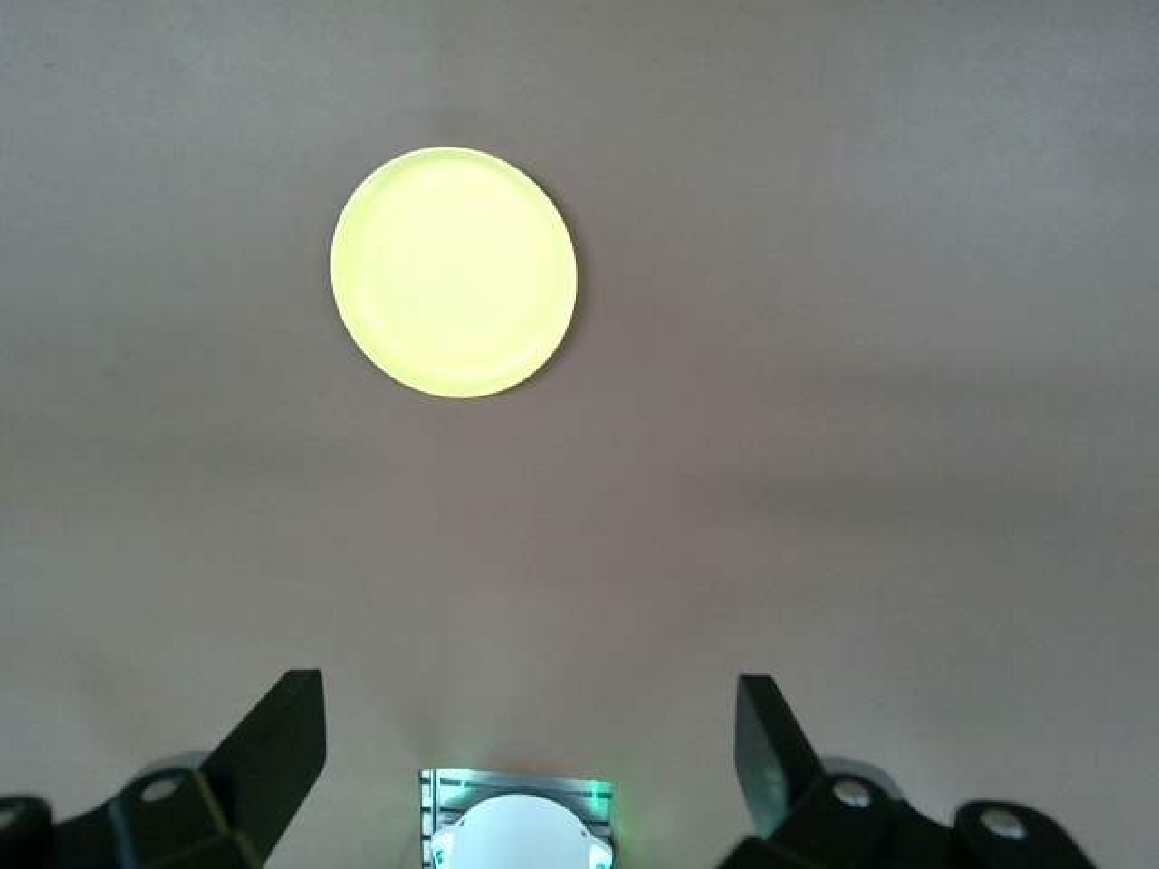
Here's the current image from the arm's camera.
the yellow plate width estimate: 19 centimeters
